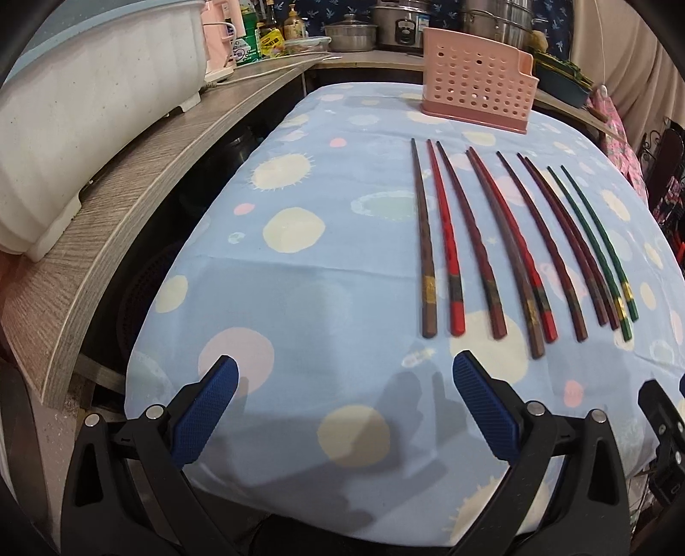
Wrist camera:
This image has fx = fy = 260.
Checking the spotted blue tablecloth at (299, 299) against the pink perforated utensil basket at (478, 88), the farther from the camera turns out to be the pink perforated utensil basket.
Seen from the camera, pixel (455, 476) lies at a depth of 4 inches.
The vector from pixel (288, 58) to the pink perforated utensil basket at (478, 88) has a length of 19 inches.
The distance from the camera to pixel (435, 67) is 11 inches.
